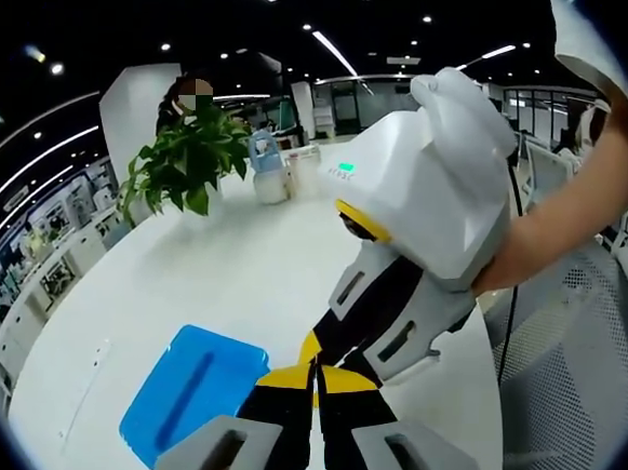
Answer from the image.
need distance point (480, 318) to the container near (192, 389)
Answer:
about 364 millimetres
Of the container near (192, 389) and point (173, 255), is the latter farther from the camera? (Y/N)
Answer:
Y
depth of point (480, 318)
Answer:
about 217 millimetres
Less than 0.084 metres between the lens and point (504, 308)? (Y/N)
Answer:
N
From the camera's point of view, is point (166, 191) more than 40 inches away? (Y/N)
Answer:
N
